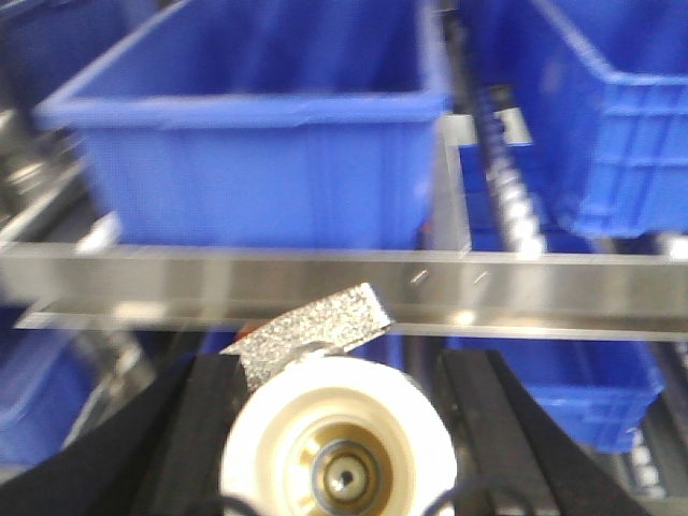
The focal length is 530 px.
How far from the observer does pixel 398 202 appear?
0.495 meters

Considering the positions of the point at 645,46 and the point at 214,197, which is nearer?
the point at 214,197

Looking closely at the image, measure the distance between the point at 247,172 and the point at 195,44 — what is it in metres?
0.322

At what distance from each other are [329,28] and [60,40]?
0.408 m

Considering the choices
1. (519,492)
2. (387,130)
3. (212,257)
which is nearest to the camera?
(519,492)

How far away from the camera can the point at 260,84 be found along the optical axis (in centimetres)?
83.4

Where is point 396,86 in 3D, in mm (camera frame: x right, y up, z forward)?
(101, 232, 830)

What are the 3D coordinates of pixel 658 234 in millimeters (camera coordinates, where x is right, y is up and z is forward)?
(322, 0, 528)

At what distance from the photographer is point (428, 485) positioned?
0.097 metres

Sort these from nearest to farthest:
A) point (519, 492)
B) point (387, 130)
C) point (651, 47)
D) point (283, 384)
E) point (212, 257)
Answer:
point (519, 492) < point (283, 384) < point (387, 130) < point (212, 257) < point (651, 47)

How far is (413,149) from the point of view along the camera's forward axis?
0.464 meters

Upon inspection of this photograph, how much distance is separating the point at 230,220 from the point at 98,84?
18.5 centimetres

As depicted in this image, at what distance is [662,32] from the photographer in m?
0.782

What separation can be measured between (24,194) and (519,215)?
0.589 metres

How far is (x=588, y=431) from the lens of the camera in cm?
87.3

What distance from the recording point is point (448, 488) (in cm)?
9.1

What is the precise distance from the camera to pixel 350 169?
471mm

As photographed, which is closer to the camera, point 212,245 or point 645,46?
point 212,245

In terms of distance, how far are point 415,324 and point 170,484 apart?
1.581 feet

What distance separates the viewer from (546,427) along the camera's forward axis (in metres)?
0.091

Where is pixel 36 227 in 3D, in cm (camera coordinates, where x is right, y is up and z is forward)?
(-34.1, 0.9, 61.8)

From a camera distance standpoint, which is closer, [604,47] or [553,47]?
[553,47]

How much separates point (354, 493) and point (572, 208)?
532mm
